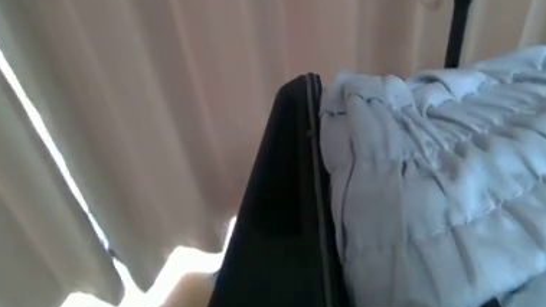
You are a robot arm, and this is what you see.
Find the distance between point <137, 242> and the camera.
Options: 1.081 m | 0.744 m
1.081 m

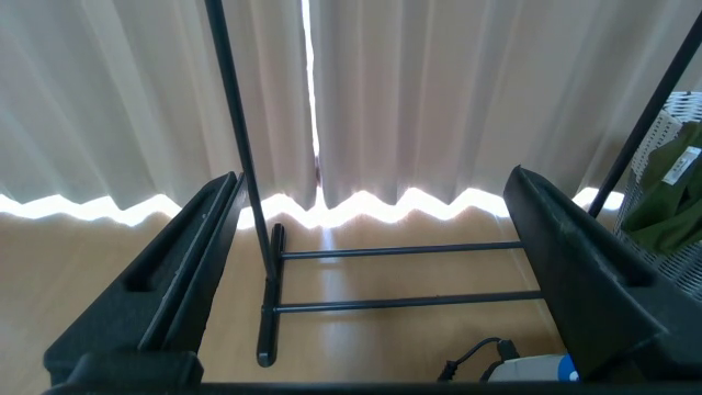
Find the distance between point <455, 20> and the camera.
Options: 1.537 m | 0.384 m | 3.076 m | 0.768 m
0.768 m

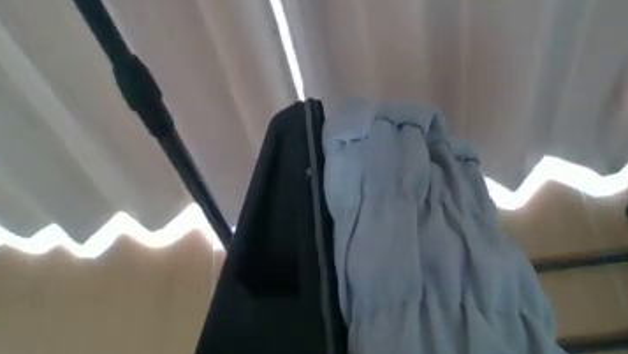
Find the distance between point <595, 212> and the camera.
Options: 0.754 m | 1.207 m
1.207 m

